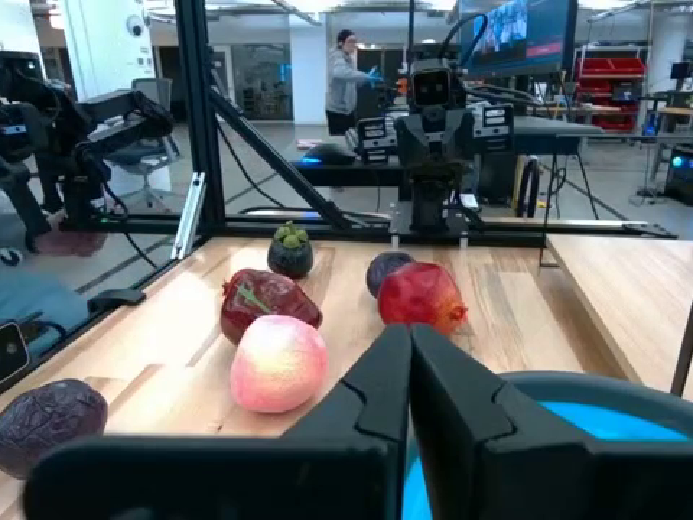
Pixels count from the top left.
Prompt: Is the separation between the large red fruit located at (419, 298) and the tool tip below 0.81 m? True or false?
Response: True

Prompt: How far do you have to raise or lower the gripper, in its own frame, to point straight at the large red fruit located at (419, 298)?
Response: 0.127 m down

